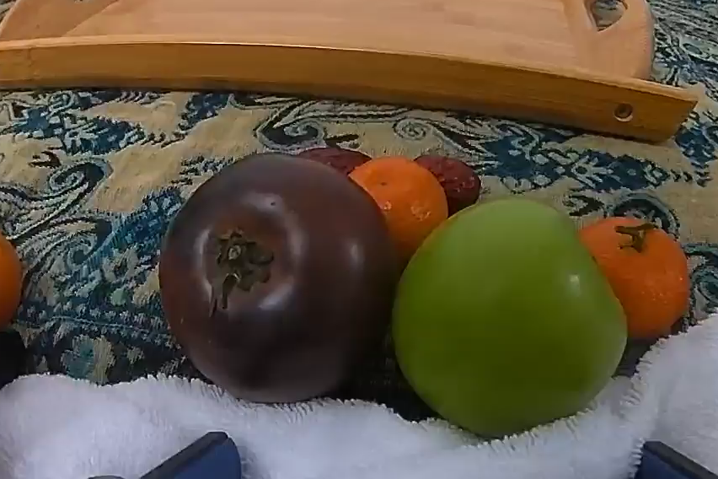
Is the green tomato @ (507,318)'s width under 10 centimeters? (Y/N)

Y.

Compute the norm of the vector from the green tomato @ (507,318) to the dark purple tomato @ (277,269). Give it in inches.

About 2.1 inches apart.

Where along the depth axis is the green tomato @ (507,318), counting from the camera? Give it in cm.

Roughly 13.6 centimeters from the viewpoint.

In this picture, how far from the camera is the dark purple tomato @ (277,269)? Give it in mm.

Looks like 144 millimeters.

